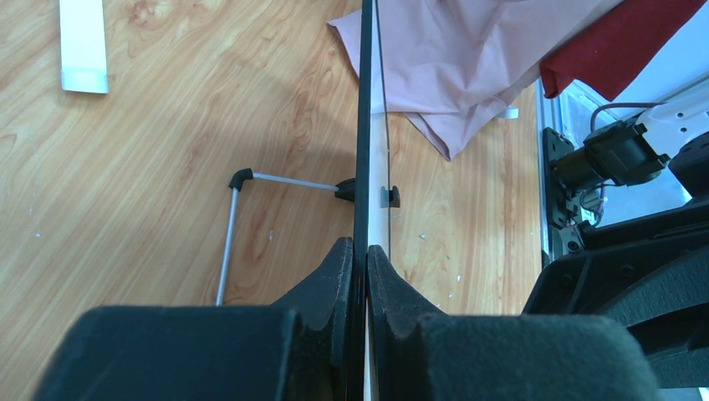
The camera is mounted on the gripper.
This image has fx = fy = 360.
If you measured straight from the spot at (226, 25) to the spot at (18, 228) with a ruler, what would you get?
275mm

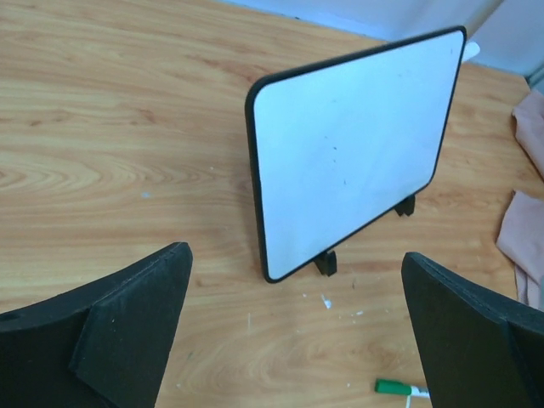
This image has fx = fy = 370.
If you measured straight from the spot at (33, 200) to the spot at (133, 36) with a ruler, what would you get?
257mm

